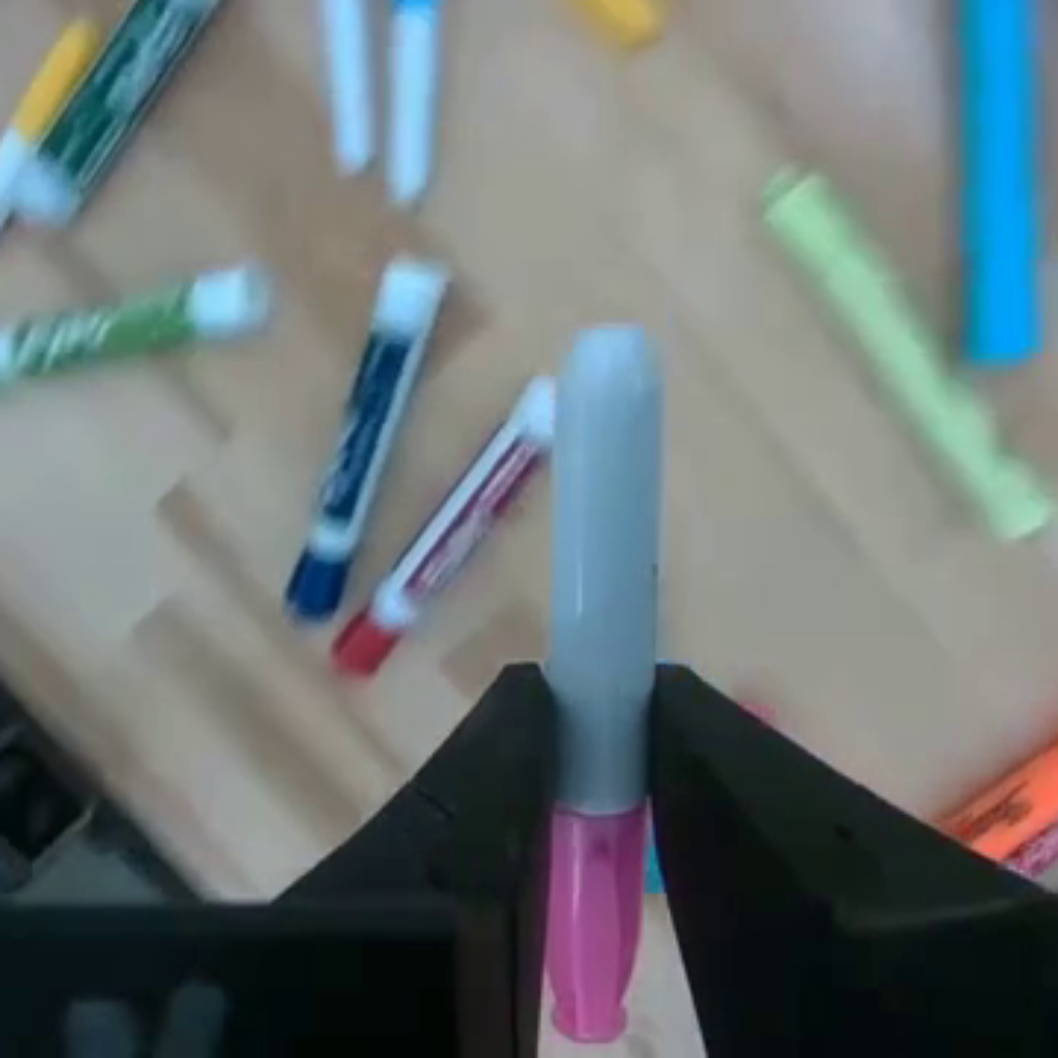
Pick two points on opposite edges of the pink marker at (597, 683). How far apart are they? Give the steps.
True span ≈ 1.1 cm
Opposite edges: (547, 682), (650, 686)
Span in the image = √((650 - 547)² + (686 - 682)²) = 103 px
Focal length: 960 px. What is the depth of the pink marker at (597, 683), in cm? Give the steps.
Depth = focal length · true span / span in the image = 960 · 1.1 / 103 = 10.3 cm
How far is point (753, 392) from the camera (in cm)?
28.1
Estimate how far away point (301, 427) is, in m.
0.308
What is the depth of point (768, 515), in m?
0.291
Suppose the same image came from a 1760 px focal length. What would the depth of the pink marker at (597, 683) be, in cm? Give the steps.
Depth = focal length · true span / span in the image = 1760 · 1.1 / 103 = 18.8 cm
